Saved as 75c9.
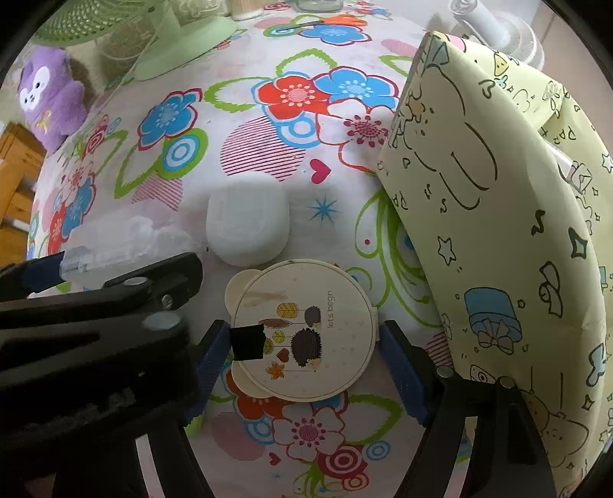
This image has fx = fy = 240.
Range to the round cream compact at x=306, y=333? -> approximately 0.111 metres
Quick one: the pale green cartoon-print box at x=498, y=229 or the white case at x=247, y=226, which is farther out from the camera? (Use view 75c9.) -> the white case
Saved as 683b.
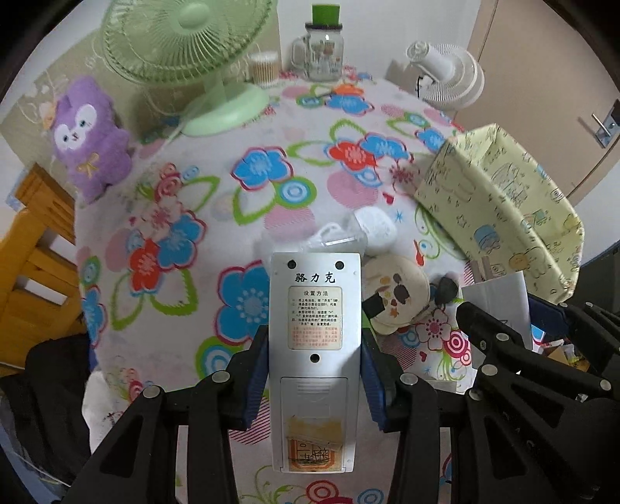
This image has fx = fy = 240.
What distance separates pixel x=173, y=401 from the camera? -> approximately 0.064 metres
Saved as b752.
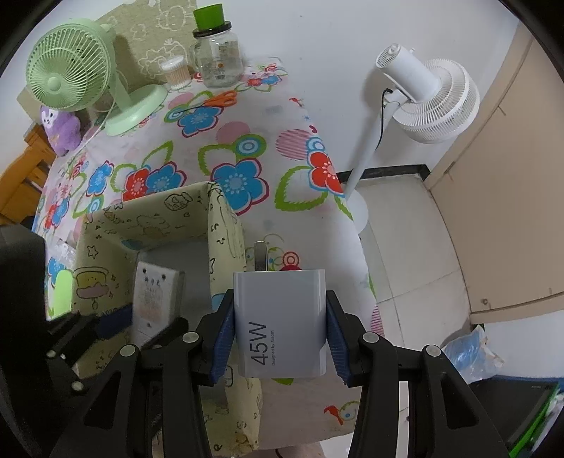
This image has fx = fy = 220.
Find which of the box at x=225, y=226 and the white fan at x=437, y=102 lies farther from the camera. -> the white fan
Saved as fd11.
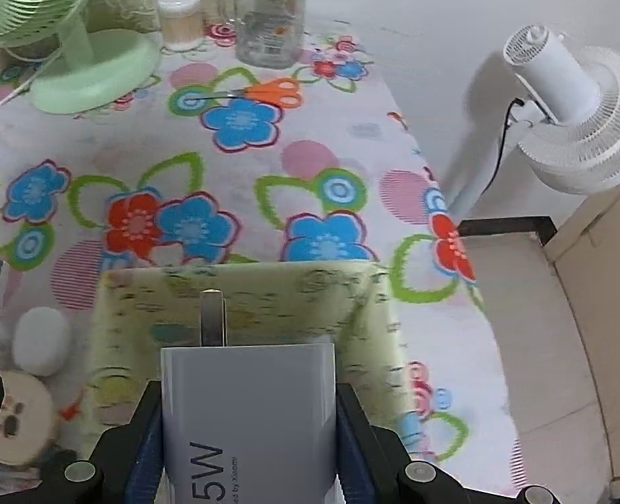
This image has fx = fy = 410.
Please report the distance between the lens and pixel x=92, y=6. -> approximately 0.440 metres
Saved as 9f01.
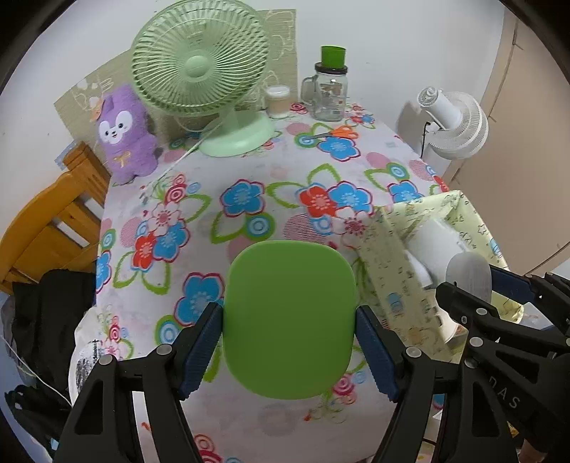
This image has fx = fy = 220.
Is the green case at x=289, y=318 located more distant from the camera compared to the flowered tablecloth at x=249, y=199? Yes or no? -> no
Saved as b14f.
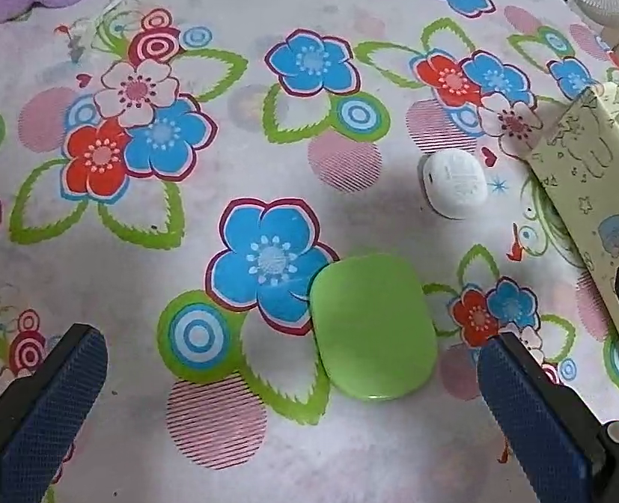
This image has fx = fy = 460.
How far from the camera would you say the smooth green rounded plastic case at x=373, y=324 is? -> approximately 0.278 metres
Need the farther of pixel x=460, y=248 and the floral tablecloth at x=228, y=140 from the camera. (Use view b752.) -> pixel x=460, y=248
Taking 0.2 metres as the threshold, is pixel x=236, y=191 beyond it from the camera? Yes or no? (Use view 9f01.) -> yes
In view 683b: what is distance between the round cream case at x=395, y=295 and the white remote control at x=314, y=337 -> approximately 0.133 metres
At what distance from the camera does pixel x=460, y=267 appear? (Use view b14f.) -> approximately 0.306 metres
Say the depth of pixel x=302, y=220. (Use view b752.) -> approximately 0.243 metres
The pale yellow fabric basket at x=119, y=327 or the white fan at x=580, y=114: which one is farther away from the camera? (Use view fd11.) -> the white fan
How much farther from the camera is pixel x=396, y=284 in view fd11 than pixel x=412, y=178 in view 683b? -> 0.046 metres
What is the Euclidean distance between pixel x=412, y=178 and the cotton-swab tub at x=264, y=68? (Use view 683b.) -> approximately 0.363 metres
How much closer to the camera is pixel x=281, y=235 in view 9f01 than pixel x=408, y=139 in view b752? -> 0.490 metres
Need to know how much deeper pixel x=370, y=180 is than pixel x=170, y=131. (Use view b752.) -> approximately 0.790 metres
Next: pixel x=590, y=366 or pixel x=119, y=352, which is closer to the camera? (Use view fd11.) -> pixel x=119, y=352
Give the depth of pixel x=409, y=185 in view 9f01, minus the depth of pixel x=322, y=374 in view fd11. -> 0.251 metres
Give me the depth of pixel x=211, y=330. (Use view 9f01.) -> approximately 0.092 metres
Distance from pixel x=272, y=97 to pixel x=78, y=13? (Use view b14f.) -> approximately 0.229 metres
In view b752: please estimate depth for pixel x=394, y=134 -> approximately 0.774 metres
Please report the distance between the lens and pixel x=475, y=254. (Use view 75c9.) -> approximately 0.066 metres
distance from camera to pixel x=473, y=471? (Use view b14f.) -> approximately 0.254 metres
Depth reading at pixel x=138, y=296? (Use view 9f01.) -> approximately 0.277 metres
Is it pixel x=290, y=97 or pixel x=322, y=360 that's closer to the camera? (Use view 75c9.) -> pixel x=322, y=360
